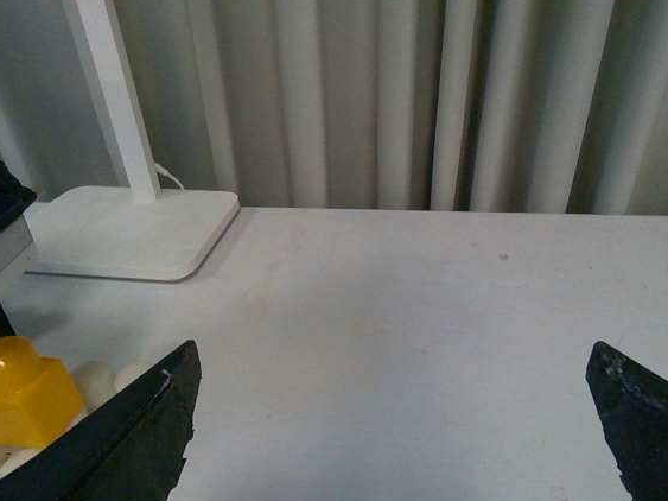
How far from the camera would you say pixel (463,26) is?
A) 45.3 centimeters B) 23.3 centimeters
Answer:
A) 45.3 centimeters
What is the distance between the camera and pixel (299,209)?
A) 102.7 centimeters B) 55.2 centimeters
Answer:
B) 55.2 centimeters
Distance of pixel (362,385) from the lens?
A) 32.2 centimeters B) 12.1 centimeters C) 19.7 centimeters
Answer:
A) 32.2 centimeters
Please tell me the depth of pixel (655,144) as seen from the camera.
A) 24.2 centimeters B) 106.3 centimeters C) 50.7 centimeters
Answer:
C) 50.7 centimeters
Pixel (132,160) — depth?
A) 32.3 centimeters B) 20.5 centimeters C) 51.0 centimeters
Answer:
C) 51.0 centimeters
